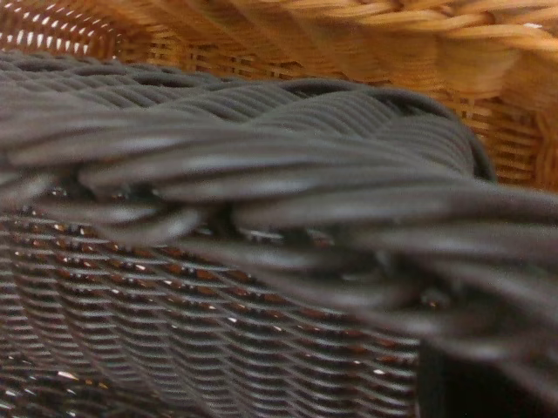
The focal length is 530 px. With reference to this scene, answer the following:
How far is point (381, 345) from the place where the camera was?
0.437ft
